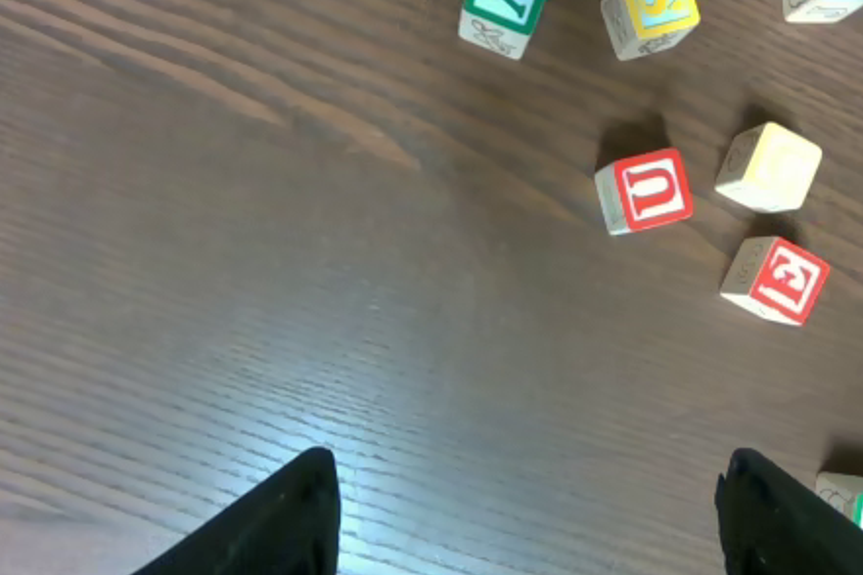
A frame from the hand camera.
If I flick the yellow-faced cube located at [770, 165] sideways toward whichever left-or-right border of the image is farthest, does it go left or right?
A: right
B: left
B
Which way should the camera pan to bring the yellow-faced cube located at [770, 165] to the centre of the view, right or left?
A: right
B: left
A
